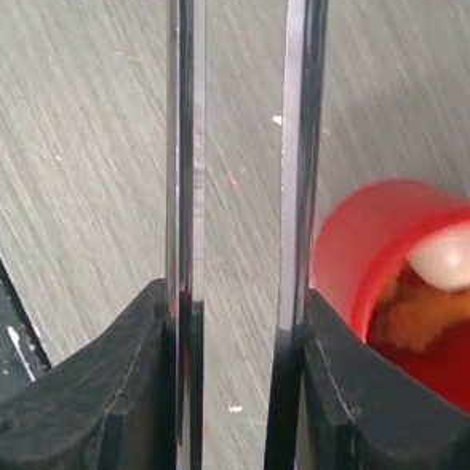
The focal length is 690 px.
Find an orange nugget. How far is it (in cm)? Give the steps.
Pixel: (427, 312)
Endpoints: (431, 343), (435, 289)
Apparent span = √((435 − 431)² + (343 − 289)²) = 54 px
Actual span ≈ 3.2 cm
Depth = focal length × actual span / apparent span = 690 × 3.2 / 54 = 40.9 cm
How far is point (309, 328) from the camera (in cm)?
11.5
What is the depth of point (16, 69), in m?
0.41
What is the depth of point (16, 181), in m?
0.42
